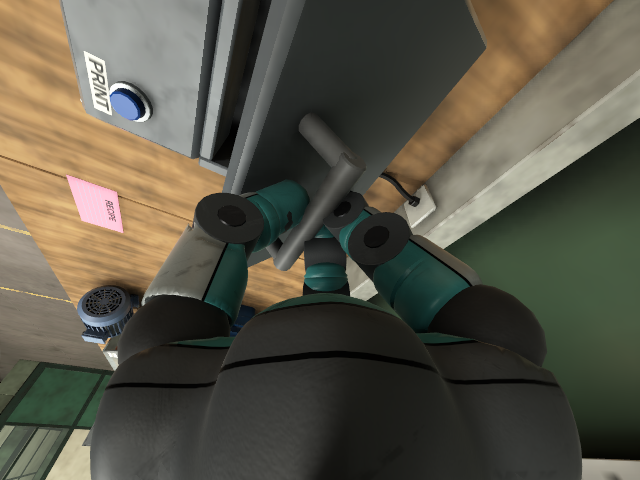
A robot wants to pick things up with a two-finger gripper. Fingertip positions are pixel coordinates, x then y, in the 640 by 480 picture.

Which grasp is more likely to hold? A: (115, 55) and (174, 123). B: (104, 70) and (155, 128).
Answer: B

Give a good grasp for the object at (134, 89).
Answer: [[100, 65], [159, 131]]

